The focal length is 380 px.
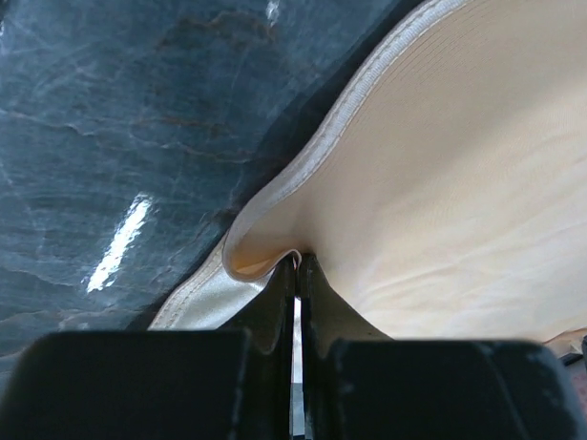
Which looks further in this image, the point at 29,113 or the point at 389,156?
the point at 389,156

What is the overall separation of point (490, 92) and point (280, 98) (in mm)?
70

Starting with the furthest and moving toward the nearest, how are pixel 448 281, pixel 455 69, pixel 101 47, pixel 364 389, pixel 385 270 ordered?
pixel 448 281, pixel 385 270, pixel 455 69, pixel 101 47, pixel 364 389

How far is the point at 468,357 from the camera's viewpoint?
3.3 centimetres

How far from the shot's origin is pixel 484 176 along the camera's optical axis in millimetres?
148

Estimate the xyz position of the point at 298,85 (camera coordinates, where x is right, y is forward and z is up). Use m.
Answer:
(0.001, 0.097, 0.035)

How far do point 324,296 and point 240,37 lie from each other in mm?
68

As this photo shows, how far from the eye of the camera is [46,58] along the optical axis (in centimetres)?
7.8

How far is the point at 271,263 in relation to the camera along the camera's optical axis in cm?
14.6

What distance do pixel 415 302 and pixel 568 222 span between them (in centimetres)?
9.1

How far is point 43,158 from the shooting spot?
0.09 m

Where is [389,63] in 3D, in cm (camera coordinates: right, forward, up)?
(2.6, 9.9, 4.2)

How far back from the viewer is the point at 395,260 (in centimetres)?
17.6

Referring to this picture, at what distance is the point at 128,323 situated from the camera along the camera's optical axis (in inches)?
6.03

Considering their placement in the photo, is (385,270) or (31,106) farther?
(385,270)

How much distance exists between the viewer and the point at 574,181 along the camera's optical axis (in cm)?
16.7

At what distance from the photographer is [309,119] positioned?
10.5cm

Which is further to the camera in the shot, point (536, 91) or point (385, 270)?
point (385, 270)

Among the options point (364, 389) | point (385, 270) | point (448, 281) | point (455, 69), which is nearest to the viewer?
point (364, 389)

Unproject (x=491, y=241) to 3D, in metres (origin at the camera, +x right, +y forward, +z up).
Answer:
(0.101, 0.187, -0.011)

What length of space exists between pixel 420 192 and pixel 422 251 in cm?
4.2

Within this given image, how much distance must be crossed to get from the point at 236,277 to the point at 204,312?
0.098 feet

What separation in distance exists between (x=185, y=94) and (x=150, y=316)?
0.327ft
